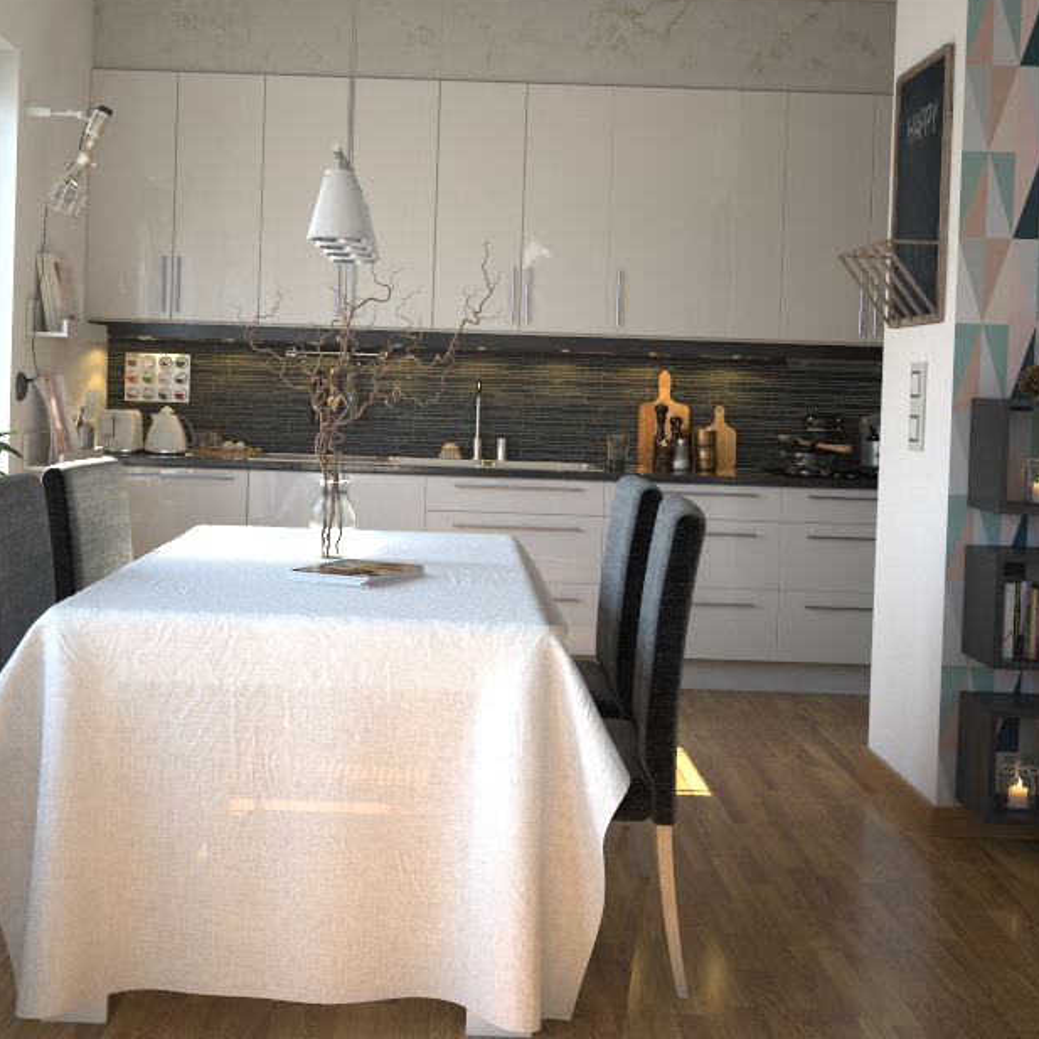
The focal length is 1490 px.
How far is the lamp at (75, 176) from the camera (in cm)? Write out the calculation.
Opposite edges: (72, 110), (72, 218)
Physical span ≈ 37.2 cm
Apparent span = 218 - 110 = 108 px
Depth = focal length * physical span / apparent span = 1490 * 37.2 / 108 = 513.2 cm
